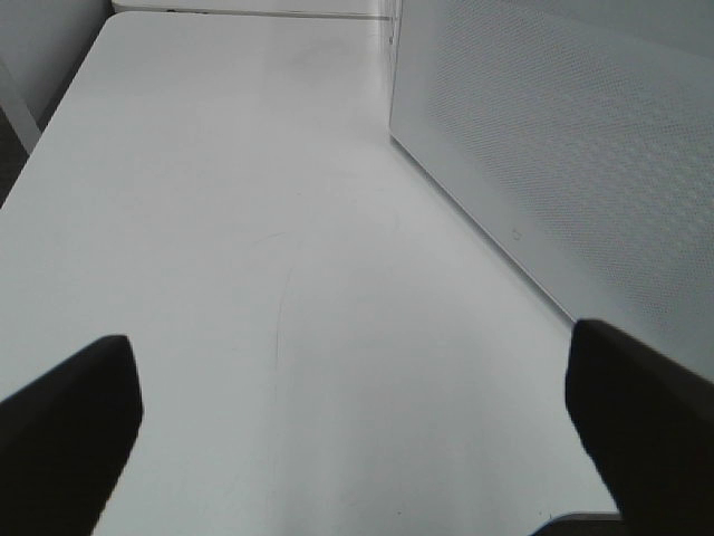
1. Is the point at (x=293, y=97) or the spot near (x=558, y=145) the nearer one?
The spot near (x=558, y=145).
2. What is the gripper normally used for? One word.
Grasping
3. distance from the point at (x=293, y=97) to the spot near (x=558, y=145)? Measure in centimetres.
30.9cm.
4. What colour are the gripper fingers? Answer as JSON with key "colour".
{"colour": "black"}
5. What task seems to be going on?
Unclear; no object is being handled
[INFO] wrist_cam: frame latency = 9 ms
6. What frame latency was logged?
The logged frame latency was 9 ms.
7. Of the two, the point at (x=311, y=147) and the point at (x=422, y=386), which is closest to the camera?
The point at (x=422, y=386).
